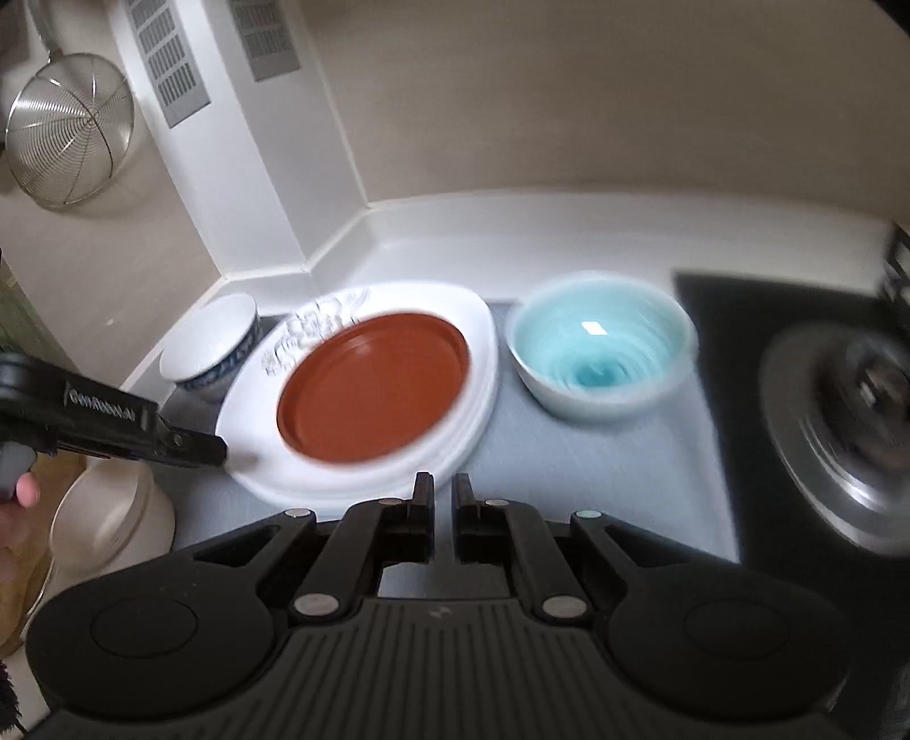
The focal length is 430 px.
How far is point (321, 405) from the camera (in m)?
0.33
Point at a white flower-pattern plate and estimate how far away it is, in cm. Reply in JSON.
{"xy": [260, 463], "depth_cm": 28.0}
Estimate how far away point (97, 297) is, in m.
0.32
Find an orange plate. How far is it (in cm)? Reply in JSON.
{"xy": [371, 389], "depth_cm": 32.4}
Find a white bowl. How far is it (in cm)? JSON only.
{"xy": [598, 345], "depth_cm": 30.2}
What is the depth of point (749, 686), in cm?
3.2
